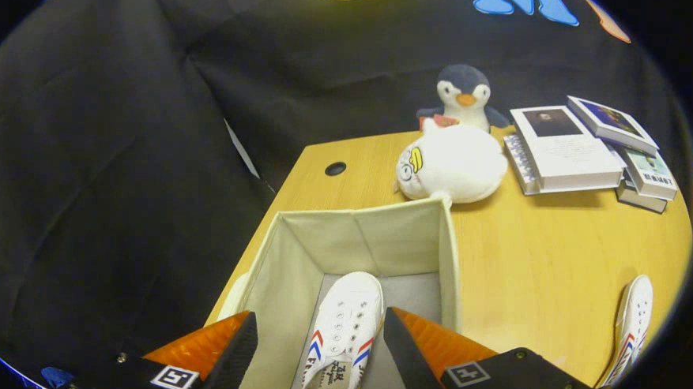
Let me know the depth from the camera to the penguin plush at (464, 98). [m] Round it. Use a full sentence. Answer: The penguin plush at (464, 98) is at a depth of 0.42 m.
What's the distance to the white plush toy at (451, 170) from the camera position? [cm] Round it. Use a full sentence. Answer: The white plush toy at (451, 170) sits 39 cm from the camera.
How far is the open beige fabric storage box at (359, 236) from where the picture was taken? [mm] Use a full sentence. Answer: Measured from the camera, the open beige fabric storage box at (359, 236) is 305 mm away.
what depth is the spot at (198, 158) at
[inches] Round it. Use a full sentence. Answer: Relative to the camera, the spot at (198, 158) sits at a depth of 30 in.
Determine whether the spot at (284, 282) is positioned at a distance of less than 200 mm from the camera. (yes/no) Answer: no
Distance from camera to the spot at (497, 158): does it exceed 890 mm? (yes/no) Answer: no
